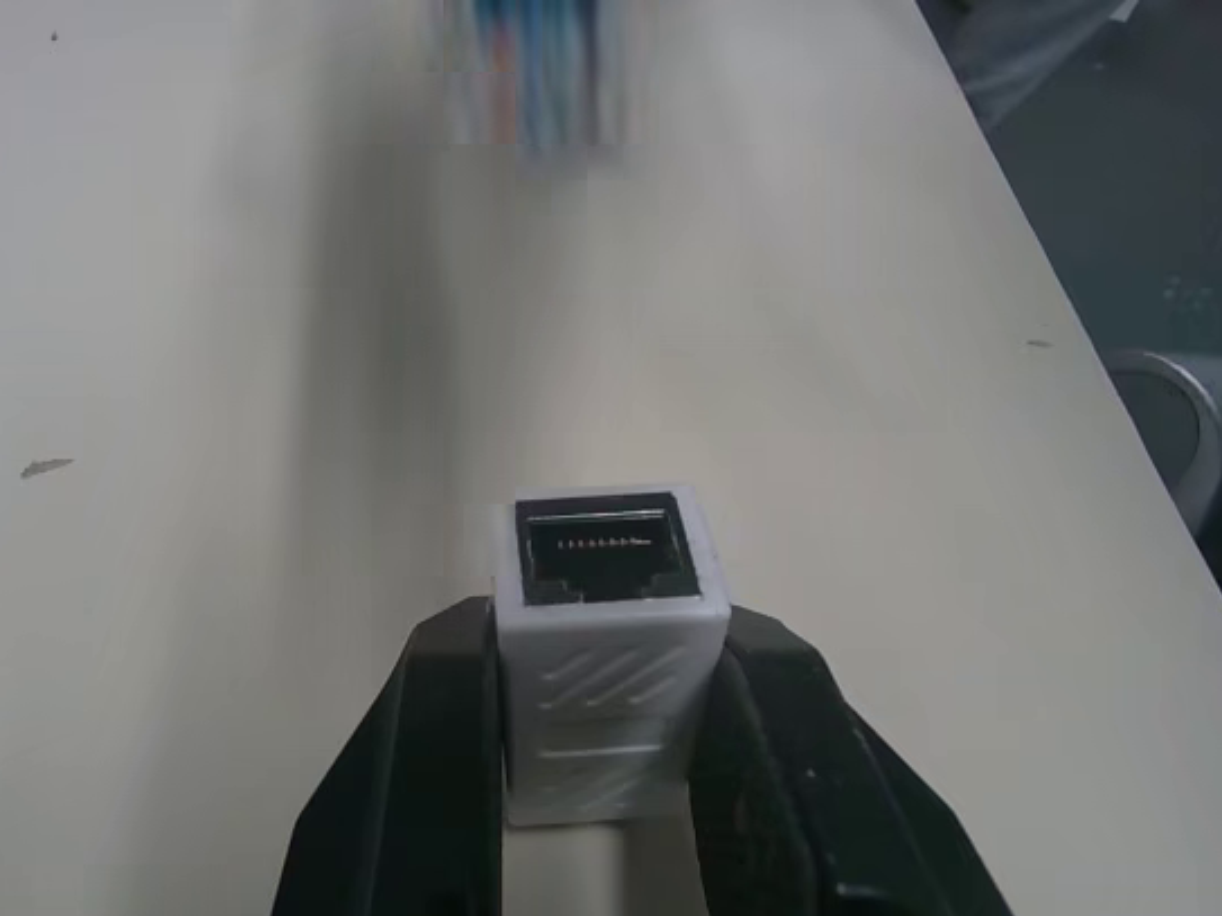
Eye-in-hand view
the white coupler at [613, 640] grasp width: 2.0 cm
